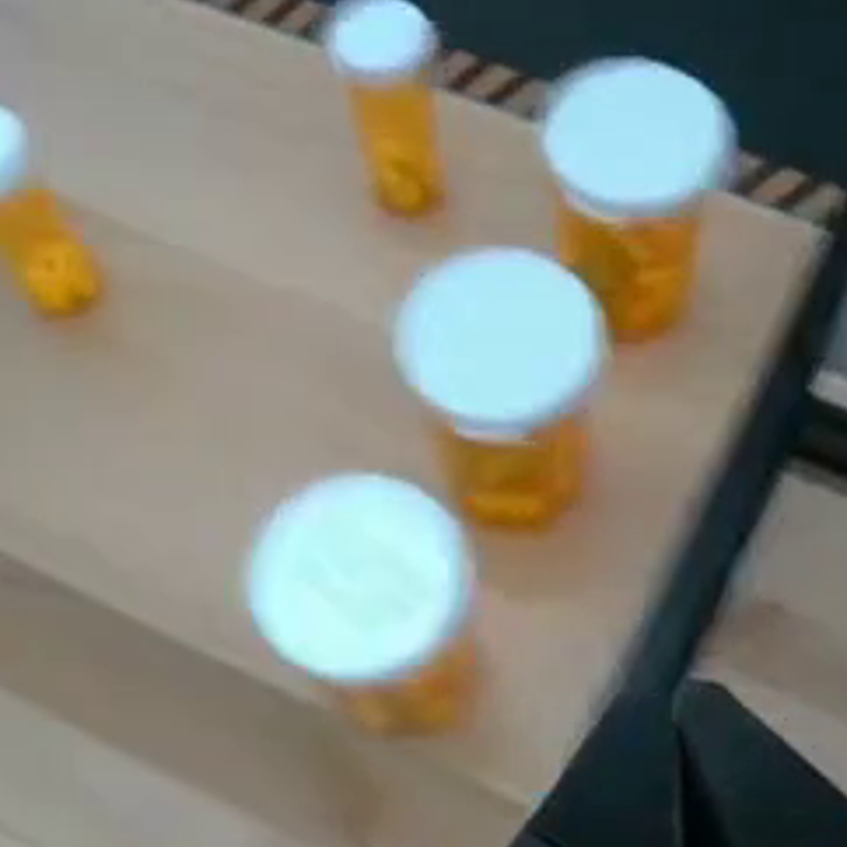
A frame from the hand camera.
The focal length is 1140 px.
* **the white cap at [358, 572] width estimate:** 1.8 inches
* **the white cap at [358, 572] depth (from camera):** 9.2 inches
